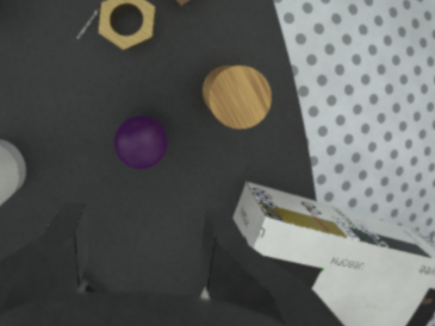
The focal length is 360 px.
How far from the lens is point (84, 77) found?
0.856ft

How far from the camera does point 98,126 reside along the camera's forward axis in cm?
27.3

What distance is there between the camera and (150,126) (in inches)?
9.71

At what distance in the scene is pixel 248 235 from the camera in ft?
0.836

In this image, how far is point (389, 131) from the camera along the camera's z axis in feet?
1.000

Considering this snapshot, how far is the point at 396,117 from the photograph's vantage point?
30.2 cm

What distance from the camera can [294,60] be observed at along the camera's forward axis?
10.94 inches

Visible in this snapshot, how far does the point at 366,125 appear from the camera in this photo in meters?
0.300
